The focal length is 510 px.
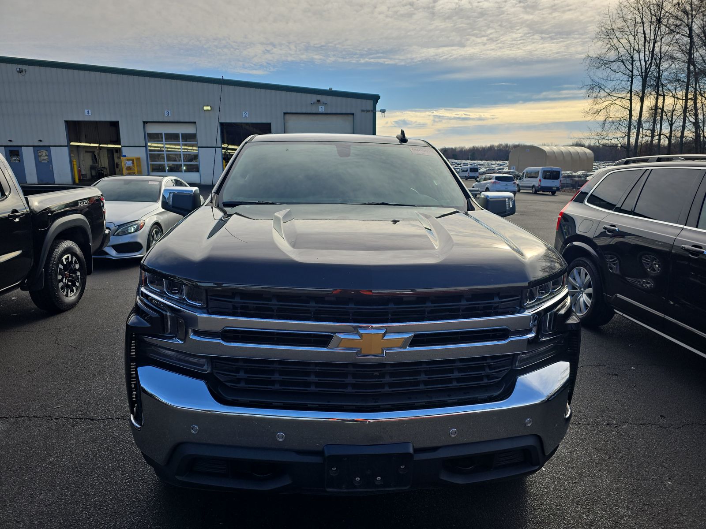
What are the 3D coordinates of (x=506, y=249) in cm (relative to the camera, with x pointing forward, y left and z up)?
(223, -67, 7)

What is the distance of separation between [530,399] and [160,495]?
74.1 inches

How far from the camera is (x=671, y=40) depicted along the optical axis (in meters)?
33.2

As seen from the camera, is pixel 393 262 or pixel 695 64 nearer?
pixel 393 262

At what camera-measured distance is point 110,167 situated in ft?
136

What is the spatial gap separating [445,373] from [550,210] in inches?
925

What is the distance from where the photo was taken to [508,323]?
2025 mm

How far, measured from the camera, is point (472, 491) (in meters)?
2.67

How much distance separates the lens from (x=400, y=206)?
10.2 feet

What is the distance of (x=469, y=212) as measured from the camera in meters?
3.11

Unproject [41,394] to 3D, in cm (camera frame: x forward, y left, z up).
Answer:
(375, 231, -96)

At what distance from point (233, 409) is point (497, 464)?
1073 mm

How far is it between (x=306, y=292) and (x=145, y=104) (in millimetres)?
31072

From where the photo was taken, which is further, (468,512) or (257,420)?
(468,512)

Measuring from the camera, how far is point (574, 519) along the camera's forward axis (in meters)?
2.46

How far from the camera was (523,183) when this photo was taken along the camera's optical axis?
1722 inches

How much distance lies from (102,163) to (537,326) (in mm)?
44117

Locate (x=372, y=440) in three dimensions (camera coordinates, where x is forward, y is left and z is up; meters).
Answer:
(1.88, -0.07, -0.65)

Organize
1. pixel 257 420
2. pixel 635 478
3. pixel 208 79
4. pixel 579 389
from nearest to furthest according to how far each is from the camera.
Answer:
pixel 257 420
pixel 635 478
pixel 579 389
pixel 208 79

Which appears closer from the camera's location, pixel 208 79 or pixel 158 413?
pixel 158 413

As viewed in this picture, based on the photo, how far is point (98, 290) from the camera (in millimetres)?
7117

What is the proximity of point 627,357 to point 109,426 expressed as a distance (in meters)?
4.37

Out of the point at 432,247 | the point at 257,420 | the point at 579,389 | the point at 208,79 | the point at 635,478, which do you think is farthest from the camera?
the point at 208,79
